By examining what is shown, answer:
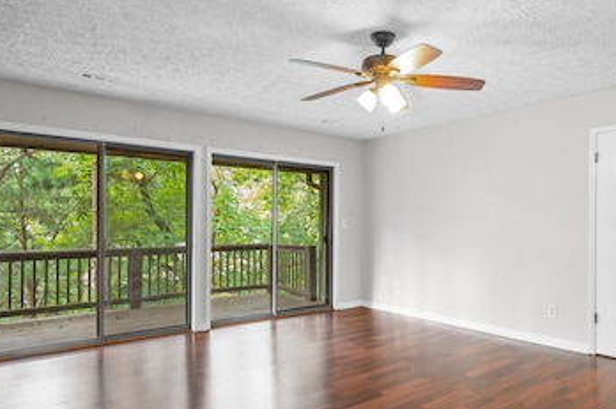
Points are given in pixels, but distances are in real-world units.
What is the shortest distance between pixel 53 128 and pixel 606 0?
4.55 metres

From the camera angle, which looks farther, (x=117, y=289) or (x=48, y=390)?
(x=117, y=289)

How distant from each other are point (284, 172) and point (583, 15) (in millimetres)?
4158

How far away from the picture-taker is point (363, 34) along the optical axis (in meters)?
3.01

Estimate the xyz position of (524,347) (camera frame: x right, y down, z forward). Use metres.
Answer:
(2.11, 1.39, 4.19)

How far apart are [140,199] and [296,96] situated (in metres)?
2.03

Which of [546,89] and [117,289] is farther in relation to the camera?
[117,289]

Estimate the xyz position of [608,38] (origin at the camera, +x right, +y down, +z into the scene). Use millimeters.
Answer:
(1968, -1087, 2845)

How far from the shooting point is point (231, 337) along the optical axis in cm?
500

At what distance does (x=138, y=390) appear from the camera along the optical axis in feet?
11.4

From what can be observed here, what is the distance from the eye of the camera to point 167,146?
17.2 ft

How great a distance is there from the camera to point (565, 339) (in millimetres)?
4111

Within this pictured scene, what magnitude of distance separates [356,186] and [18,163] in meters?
3.90

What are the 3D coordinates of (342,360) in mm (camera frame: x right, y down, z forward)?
(326, 1380, 4021)

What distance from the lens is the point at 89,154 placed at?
5.03 m

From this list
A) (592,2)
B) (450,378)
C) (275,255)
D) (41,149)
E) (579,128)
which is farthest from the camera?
(275,255)

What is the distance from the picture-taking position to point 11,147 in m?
4.69

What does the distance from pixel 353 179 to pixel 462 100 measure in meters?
2.50

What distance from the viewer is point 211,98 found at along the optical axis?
4.81 metres

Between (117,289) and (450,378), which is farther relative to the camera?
(117,289)

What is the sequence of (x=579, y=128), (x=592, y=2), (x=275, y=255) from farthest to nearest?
(x=275, y=255) > (x=579, y=128) > (x=592, y=2)

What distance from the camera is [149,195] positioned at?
5310 mm

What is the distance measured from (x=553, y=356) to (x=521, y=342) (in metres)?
0.51
